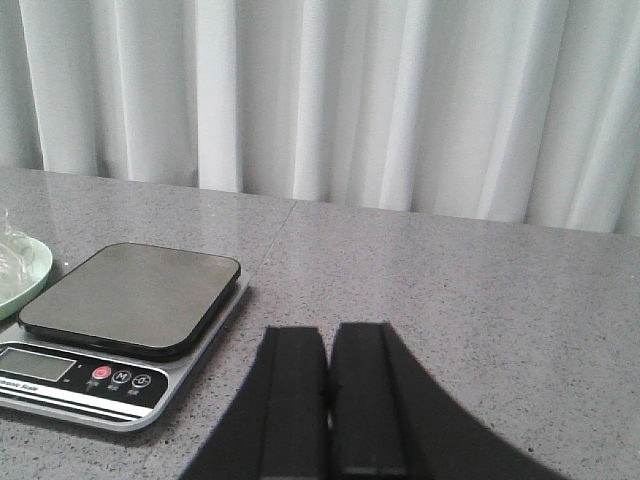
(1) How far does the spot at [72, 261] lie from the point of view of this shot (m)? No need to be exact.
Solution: 0.52 m
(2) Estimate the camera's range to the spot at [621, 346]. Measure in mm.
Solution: 440 mm
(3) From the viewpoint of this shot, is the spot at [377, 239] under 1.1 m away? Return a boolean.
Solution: true
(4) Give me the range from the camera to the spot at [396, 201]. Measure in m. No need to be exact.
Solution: 0.72 m
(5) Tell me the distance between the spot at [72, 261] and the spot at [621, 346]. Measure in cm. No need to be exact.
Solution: 54 cm
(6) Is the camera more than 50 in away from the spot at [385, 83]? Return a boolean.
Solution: false
